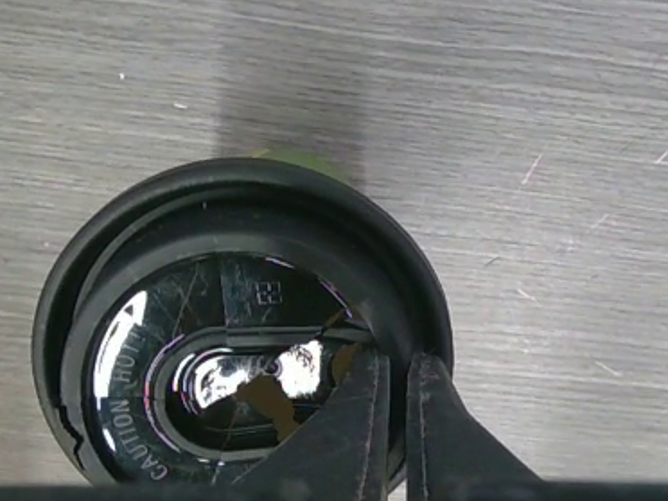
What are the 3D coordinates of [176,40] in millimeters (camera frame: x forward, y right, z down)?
(249, -53, -71)

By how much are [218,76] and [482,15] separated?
0.304 ft

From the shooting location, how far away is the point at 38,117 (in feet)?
0.857

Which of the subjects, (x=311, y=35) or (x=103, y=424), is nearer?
(x=103, y=424)

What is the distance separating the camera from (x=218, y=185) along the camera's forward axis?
141mm

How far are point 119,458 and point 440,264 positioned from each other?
15.0 centimetres

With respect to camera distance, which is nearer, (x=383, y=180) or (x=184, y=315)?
(x=184, y=315)

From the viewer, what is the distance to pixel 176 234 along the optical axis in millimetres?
136

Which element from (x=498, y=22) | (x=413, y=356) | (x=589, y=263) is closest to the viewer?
(x=413, y=356)

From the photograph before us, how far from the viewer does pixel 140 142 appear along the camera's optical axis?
0.856ft

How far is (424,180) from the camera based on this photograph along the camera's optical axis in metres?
0.255

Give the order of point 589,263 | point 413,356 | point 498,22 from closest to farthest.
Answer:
1. point 413,356
2. point 498,22
3. point 589,263

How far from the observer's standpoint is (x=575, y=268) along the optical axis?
0.853 ft

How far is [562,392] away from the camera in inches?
10.85

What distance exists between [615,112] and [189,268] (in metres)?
0.173

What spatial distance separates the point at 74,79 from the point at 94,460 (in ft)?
0.512

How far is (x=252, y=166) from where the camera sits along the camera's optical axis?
0.140 metres

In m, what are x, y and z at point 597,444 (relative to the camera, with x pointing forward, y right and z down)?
(0.281, 0.110, 0.081)

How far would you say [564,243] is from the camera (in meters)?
0.258

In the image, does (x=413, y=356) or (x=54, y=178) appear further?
(x=54, y=178)

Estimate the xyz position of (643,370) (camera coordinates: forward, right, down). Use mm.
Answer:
(270, 125, 49)

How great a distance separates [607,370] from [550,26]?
13.5 cm

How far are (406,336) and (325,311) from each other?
0.017m
